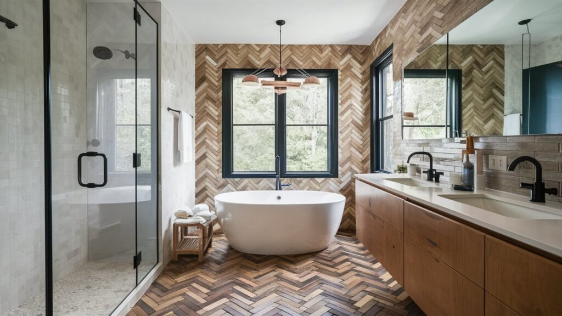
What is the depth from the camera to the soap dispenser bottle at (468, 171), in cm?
177.0
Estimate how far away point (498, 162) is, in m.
1.67
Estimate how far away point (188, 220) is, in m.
2.94
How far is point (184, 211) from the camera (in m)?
3.01
